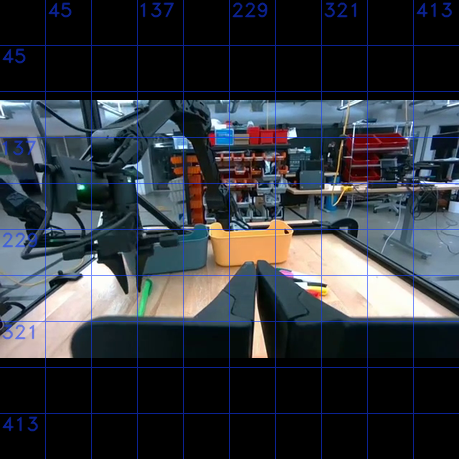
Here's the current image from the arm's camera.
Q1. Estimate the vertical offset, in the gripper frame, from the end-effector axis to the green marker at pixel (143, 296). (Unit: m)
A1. down: 0.220

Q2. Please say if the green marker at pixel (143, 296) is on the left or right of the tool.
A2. left

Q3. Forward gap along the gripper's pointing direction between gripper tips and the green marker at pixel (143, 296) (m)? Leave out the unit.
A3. 0.273

